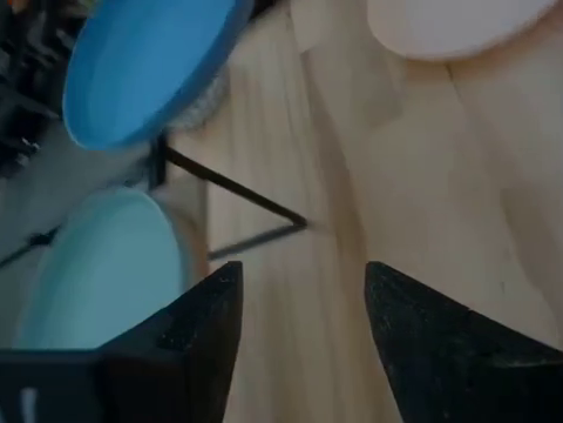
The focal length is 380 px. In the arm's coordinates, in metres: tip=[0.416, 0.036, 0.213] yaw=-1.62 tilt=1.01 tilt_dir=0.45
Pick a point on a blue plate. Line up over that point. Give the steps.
Blue plate: at (155, 45)
Spot straight below the gripper: (482, 360)
Error right in the image ≈ -0.129 m
Error up in the image ≈ 0.207 m
Image right, in the arm's axes = (cos(yaw), sin(yaw)) = (cos(-1.62), sin(-1.62)) = (-0.049, -0.999)
Image up, in the arm's axes = (-sin(yaw), cos(yaw)) = (0.999, -0.049)
Move = error right · image right + error up · image up = -0.129 · (-0.049, -0.999) + 0.207 · (0.999, -0.049) = (0.213, 0.119) m
Goal = tip + move = (0.416, 0.036) + (0.213, 0.119) = (0.629, 0.155) m
Distance to move = √(0.213² + 0.119²) = 0.244 m
Lined up before the move (within 0.02 m)? 0.244 ≥ 0.02, so no
